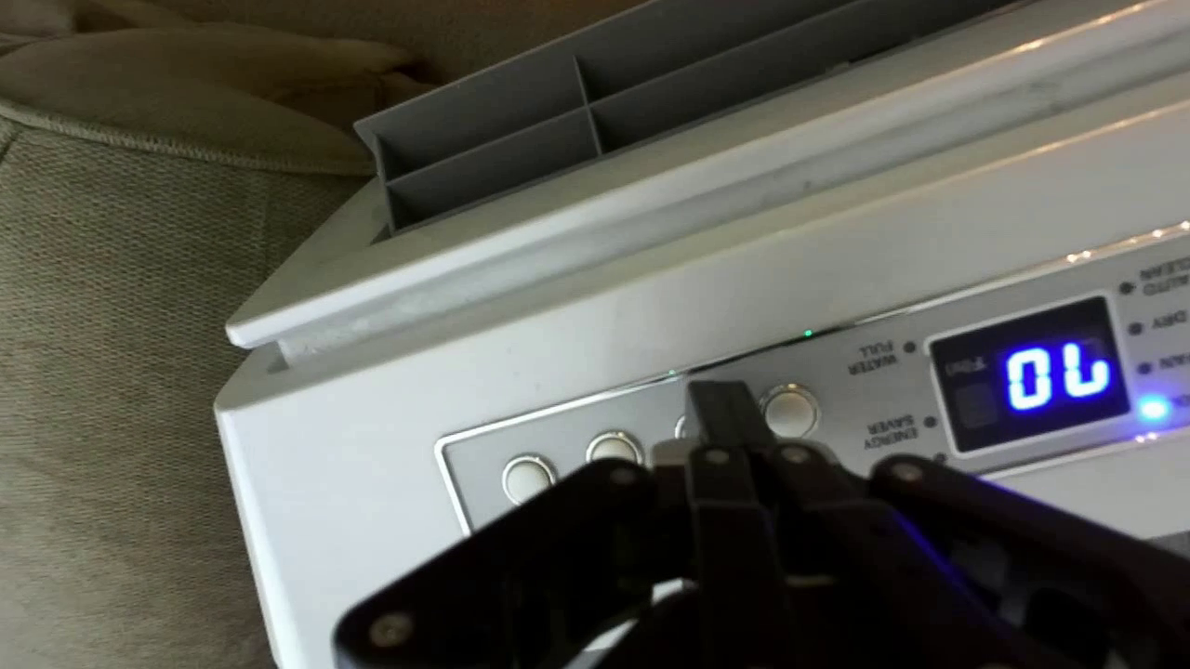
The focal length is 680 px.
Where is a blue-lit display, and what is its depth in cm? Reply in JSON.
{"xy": [1032, 376], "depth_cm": 16.9}
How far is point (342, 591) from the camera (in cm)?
21.7
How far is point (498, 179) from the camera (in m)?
0.24
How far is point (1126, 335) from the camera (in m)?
0.16
